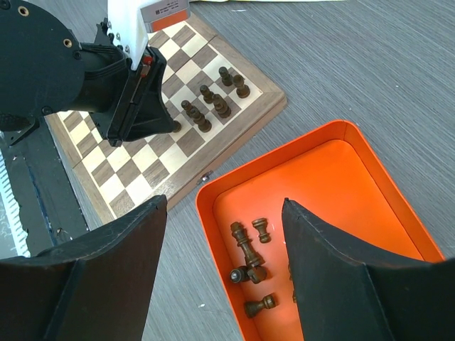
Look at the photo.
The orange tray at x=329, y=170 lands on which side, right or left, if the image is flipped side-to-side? Left.
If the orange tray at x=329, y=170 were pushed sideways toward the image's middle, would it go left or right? Left.
